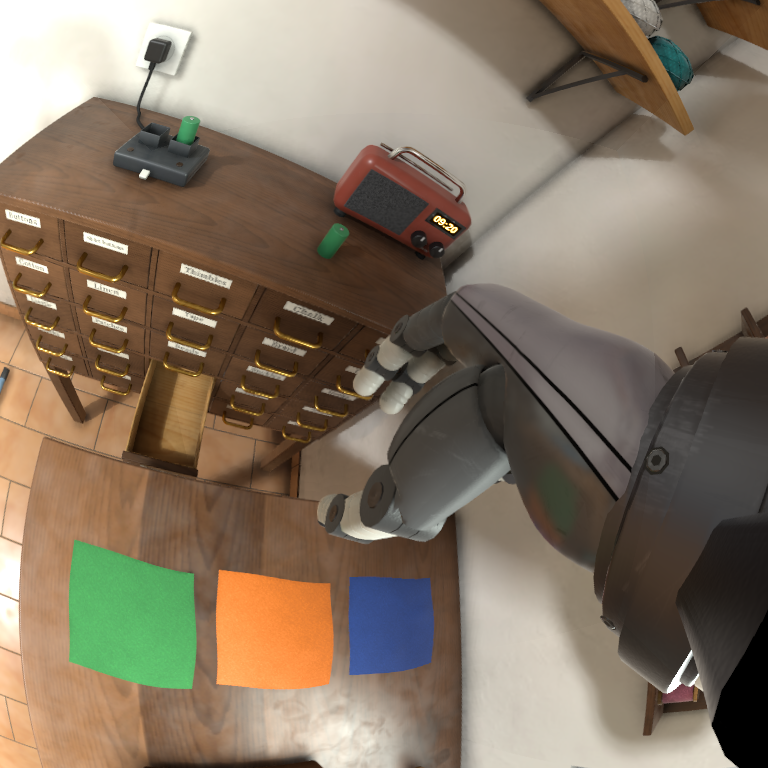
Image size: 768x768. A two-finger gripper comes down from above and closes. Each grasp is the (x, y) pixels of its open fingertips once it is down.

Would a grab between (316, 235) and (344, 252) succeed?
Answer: Yes

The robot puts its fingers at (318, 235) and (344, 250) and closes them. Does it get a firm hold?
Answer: Yes

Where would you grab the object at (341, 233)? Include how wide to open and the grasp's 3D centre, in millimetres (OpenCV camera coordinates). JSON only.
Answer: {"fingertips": [[316, 234], [344, 253]], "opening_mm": 47, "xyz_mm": [-72, -191, 442]}

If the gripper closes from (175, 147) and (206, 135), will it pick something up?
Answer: Yes

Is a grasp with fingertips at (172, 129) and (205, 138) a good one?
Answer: Yes

